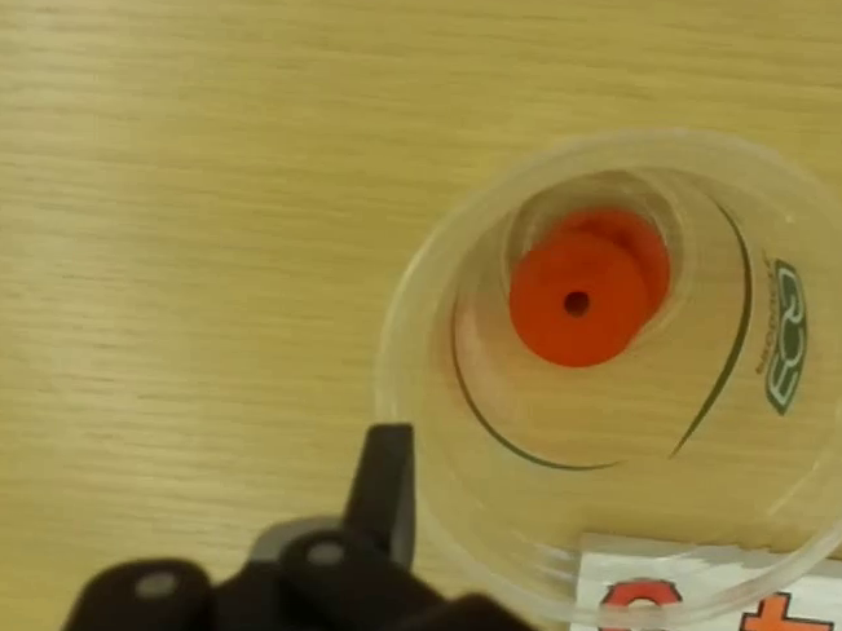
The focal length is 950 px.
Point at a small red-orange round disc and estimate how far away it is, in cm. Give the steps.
Position in the image: (577, 301)
Edge pixels: (535, 353), (617, 245)
Size in the image = √((617 − 535)² + (353 − 245)²) = 136 px
Real size ≈ 3.7 cm
Depth = focal length × real size / size in the image = 950 × 3.7 / 136 = 25.8 cm
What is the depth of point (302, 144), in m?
0.260
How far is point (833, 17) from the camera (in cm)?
24.8
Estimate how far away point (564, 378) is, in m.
0.283
